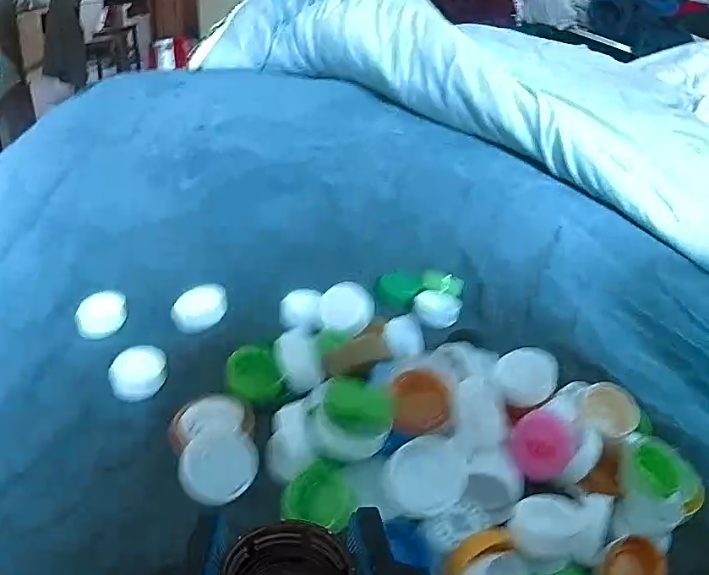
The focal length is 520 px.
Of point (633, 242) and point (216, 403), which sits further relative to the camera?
point (633, 242)

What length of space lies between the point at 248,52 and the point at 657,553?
3.954ft

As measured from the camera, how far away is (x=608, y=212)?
2.020 ft

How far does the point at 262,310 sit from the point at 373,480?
6.44 inches

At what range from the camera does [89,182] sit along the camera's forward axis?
511 mm

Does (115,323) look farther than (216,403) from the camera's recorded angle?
Yes

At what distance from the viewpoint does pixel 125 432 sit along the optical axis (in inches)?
9.22

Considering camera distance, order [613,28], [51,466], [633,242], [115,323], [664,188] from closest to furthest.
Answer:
[51,466] → [115,323] → [633,242] → [664,188] → [613,28]

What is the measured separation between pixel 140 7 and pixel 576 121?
400.4 cm

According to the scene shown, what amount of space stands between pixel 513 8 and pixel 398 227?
59.83 inches

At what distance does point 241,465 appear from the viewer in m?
0.208

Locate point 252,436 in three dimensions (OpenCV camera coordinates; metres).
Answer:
(-0.048, 0.070, 0.237)

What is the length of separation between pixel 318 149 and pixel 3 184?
0.379 meters

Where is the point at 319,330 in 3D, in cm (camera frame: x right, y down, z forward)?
(-2.1, 2.6, 31.5)

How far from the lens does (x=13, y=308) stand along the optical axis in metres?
0.313

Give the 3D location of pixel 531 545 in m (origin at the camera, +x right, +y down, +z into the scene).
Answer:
(0.072, 0.095, 0.176)

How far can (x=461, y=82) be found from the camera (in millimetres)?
746

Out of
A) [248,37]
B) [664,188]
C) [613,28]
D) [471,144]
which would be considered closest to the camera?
[664,188]

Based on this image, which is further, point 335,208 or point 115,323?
point 335,208

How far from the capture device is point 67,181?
51.3 cm

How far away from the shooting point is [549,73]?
989 mm

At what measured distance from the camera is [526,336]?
0.349 metres
